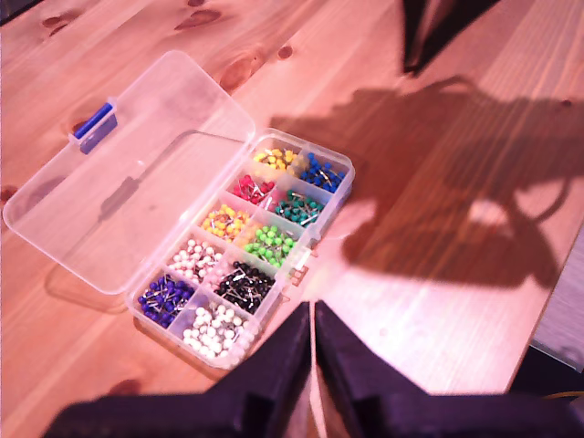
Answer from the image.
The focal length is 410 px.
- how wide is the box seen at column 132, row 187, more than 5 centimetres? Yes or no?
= Yes
